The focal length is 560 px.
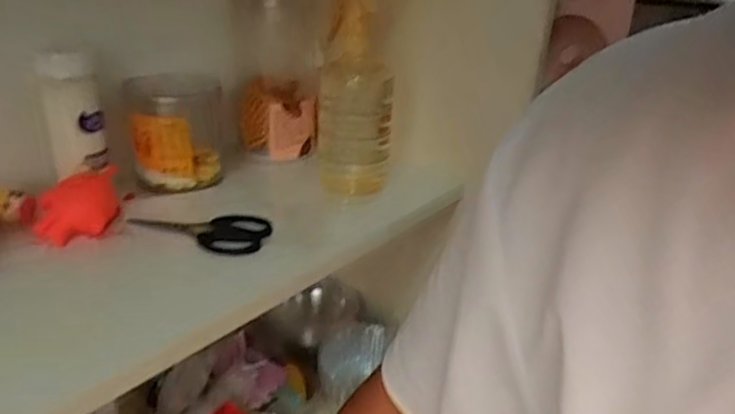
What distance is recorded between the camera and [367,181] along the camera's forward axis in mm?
537

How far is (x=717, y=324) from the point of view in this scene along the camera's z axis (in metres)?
0.180

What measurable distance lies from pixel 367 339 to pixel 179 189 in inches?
11.63

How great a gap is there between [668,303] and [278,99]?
1.537 ft

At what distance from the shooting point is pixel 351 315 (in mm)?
701

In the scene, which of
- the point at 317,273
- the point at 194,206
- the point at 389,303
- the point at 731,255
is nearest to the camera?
the point at 731,255

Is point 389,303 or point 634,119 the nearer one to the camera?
point 634,119

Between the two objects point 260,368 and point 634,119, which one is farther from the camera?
point 260,368

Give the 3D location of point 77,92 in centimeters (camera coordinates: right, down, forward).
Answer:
(-22.1, -8.7, 42.4)

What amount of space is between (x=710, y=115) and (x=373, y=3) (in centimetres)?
34.5

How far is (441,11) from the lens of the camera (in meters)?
0.599

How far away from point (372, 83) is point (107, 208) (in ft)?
0.832

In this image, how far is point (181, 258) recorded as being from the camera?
0.421 meters

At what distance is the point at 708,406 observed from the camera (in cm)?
18.4

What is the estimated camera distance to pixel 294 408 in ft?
2.034

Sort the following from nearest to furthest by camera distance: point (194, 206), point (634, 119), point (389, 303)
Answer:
point (634, 119) → point (194, 206) → point (389, 303)

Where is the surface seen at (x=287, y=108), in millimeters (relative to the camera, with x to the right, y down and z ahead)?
(-82, -101, 573)

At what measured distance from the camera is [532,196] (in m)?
0.228

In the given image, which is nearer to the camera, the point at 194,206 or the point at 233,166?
the point at 194,206

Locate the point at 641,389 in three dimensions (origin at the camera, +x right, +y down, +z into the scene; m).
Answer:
(0.096, 0.064, 0.195)

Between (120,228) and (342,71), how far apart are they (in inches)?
9.52

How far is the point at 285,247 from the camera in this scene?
0.445m

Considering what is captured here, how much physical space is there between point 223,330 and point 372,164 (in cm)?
23.4
